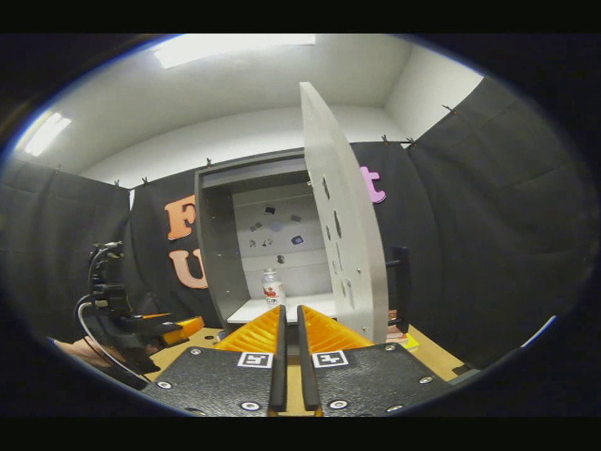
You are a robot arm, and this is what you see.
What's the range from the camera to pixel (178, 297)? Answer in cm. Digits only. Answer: 73.3
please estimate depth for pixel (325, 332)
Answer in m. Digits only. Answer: 0.098
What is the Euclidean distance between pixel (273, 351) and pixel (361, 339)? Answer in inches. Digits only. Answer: 2.0
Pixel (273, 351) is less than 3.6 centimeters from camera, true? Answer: nope
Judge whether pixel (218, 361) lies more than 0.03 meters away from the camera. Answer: yep
